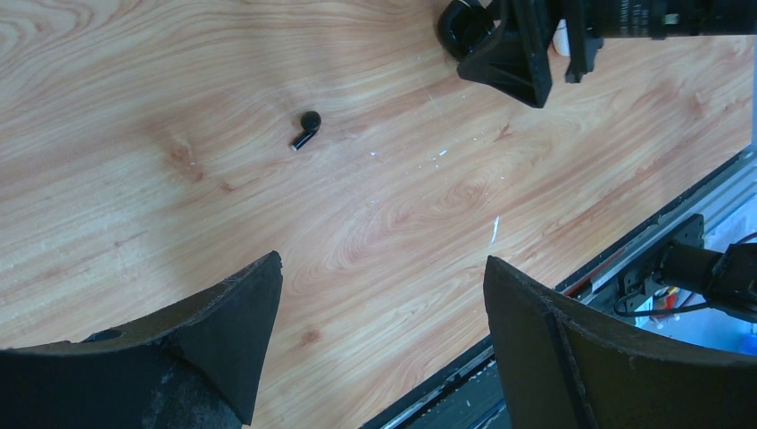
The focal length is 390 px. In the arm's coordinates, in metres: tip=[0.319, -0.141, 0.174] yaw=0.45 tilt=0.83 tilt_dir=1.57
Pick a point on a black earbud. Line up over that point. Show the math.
Black earbud: pixel (311, 118)
Spot straight below the gripper: (287, 207)
Gap right in the image ≈ 0.016 m
Gap up in the image ≈ 0.067 m
Image right, in the arm's axes = (cos(yaw), sin(yaw)) = (cos(0.45), sin(0.45)) = (0.900, 0.435)
Image up, in the arm's axes = (-sin(yaw), cos(yaw)) = (-0.435, 0.900)
Move = gap right * image right + gap up * image up = 0.016 * (0.900, 0.435) + 0.067 * (-0.435, 0.900) = (-0.015, 0.067) m
New position = tip + move = (0.319, -0.141) + (-0.015, 0.067) = (0.304, -0.074) m
Distance to move = sqrt((-0.015)^2 + 0.067^2) = 0.069 m
Lined up already (within 0.02 m)? 0.069 >= 0.02, so no
